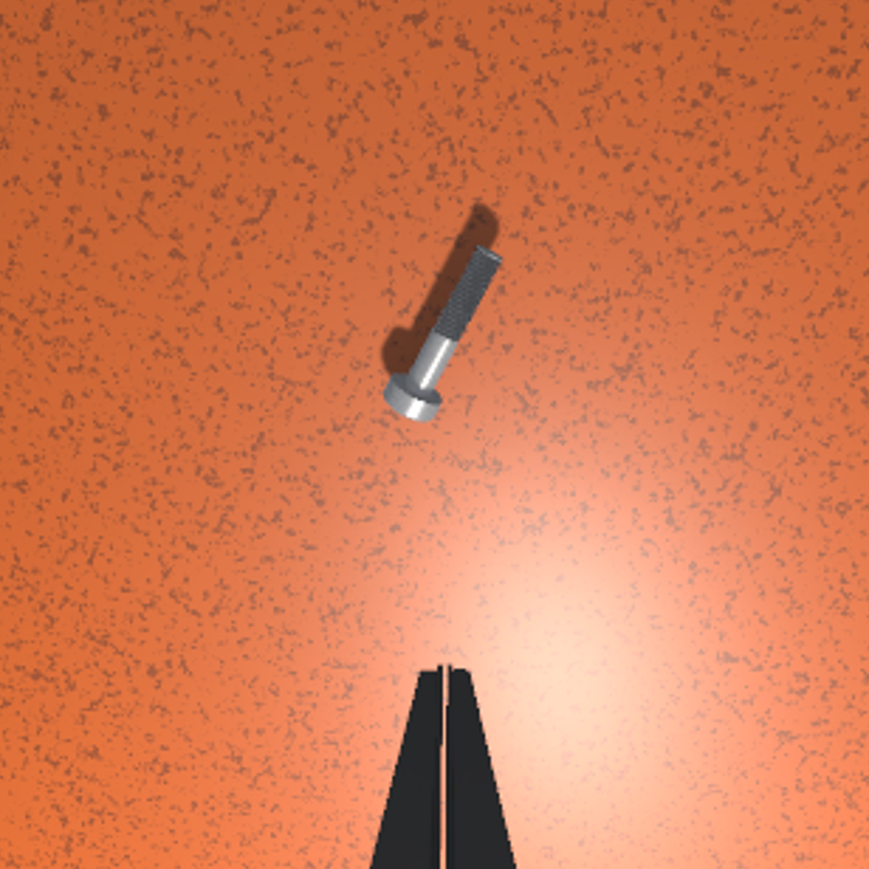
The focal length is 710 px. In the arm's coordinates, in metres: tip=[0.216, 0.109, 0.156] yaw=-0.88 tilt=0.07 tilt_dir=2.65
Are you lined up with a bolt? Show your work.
Bolt: pixel (418, 387)
Spot straight below the gripper: (471, 421)
Offset right in the picture ≈ -0.016 m
Offset up in the picture ≈ 0.016 m
Picture right, in the arm's axes = (cos(yaw), sin(yaw)) = (cos(-0.88), sin(-0.88)) = (0.637, -0.771)
Picture up, in the arm's axes = (-sin(yaw), cos(yaw)) = (0.771, 0.637)
Move = offset right × picture right + offset up × picture up = -0.016 × (0.637, -0.771) + 0.016 × (0.771, 0.637) = (0.002, 0.023) m
New position = tip + move = (0.216, 0.109) + (0.002, 0.023) = (0.218, 0.132) m
Distance to move = √(0.002² + 0.023²) = 0.023 m
Lined up (within 0.02 m)? 0.023 ≥ 0.02, so no
